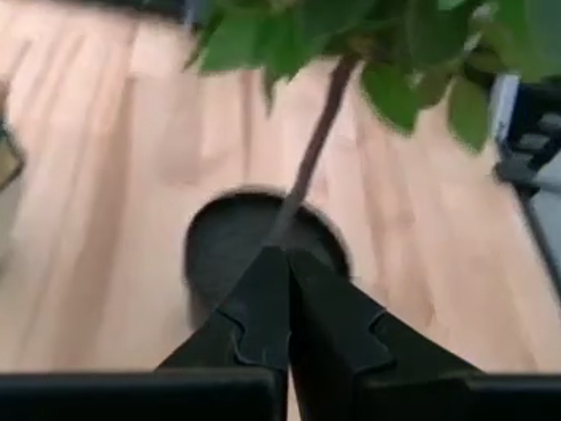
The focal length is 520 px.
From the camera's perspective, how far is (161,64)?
1.950 feet

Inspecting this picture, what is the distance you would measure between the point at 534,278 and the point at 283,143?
0.989ft

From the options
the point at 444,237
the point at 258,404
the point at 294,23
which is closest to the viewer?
the point at 258,404

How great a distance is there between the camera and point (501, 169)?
657 mm

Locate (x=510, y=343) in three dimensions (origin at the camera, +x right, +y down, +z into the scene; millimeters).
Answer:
(213, 124, 503)

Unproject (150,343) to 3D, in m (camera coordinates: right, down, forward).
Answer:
(-0.102, 0.103, 0.396)

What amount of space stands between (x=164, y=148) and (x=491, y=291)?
36.0cm

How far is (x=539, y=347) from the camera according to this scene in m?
0.511

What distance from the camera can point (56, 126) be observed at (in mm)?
494

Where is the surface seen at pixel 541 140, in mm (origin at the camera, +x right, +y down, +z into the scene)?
(410, -112, 842)

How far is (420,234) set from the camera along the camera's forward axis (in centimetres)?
55.3

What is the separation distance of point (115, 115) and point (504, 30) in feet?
1.555

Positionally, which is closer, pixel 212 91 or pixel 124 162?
pixel 124 162

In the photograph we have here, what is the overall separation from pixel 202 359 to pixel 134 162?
0.460 metres

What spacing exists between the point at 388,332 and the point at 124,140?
1.573 ft

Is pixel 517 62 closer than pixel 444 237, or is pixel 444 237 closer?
pixel 517 62

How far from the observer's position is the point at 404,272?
515mm

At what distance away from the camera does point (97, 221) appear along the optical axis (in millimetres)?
445

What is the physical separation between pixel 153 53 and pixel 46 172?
8.67 inches

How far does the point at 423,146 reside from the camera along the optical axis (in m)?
0.646

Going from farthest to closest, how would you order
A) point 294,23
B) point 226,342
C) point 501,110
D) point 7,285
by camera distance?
point 501,110 > point 7,285 > point 294,23 > point 226,342

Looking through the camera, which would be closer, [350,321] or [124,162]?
[350,321]

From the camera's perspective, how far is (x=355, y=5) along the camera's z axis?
0.138 metres
